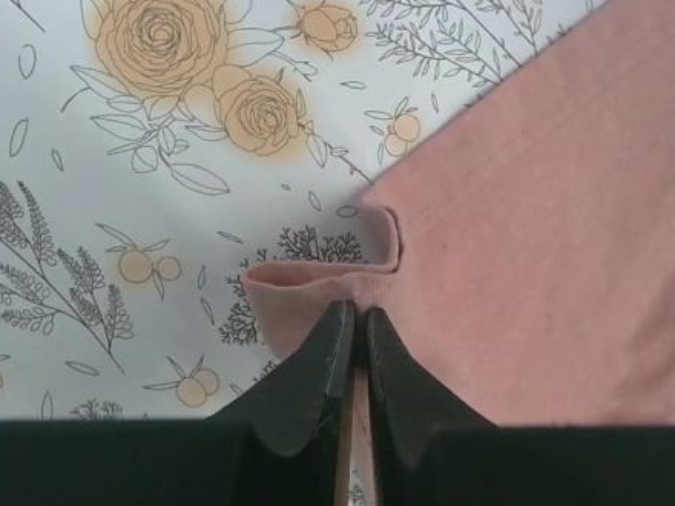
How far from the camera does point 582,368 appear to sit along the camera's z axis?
0.233 meters

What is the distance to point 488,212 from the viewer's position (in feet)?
0.730

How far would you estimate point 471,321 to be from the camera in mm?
224

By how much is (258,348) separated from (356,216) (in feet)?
0.191

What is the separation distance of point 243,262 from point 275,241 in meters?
0.013

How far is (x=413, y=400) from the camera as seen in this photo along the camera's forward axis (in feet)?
0.282

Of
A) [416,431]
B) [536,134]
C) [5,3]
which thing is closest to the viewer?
[416,431]

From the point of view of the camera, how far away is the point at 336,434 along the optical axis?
73 mm

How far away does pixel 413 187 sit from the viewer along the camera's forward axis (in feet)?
0.713

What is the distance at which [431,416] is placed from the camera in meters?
0.081

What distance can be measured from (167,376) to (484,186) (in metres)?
0.132

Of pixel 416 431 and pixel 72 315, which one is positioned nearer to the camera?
pixel 416 431

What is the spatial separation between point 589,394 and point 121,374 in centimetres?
17.6

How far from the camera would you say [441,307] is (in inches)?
8.72

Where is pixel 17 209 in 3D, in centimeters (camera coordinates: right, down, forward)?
(-10.4, -1.4, 19.9)

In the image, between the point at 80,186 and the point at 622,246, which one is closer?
the point at 80,186

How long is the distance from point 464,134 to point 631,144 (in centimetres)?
6.9

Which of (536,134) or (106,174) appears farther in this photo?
(536,134)

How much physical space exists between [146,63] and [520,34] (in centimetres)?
13.5

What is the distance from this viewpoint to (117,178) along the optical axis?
8.00 inches

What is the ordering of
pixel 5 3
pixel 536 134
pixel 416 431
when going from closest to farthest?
pixel 416 431 < pixel 5 3 < pixel 536 134

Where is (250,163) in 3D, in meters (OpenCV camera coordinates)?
(-0.030, -0.031, 0.209)

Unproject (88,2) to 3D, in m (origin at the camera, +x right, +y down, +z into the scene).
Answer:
(-0.082, -0.082, 0.199)
